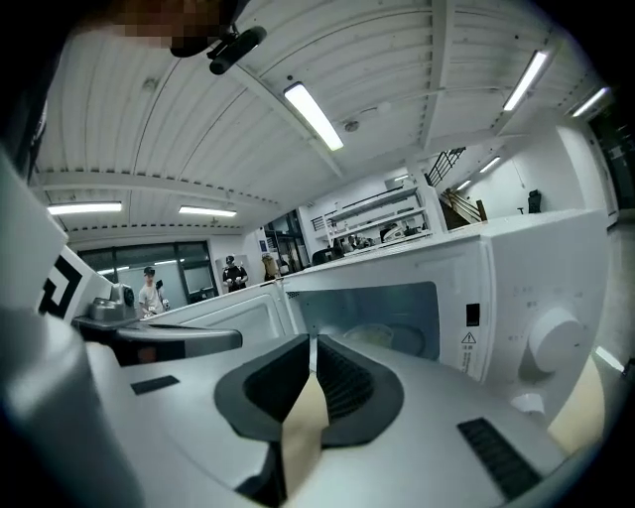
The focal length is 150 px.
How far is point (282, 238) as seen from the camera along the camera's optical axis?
5241 millimetres

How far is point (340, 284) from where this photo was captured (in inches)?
7.84

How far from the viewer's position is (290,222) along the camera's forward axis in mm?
5182

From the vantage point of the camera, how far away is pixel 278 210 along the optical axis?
416.3 centimetres

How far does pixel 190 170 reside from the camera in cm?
169.7

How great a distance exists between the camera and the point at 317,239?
5229 mm

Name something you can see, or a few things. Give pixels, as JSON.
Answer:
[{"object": "bowl", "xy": [374, 338]}]

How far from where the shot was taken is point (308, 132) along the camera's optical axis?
1647 millimetres

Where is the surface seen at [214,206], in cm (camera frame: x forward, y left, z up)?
(289.2, 223.8, 119.7)

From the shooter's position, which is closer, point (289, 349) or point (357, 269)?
point (289, 349)

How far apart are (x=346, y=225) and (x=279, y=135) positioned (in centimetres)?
207.9

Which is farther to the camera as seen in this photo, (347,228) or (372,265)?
(347,228)

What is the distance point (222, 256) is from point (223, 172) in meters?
2.77

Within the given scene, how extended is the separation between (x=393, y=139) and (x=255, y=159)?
8.558 feet

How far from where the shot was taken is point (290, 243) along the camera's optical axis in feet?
17.35

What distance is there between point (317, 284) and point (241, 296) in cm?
15.1

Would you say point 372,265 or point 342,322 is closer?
point 372,265

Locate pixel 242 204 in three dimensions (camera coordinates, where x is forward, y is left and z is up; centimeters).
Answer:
(327.2, 172.9, 132.8)
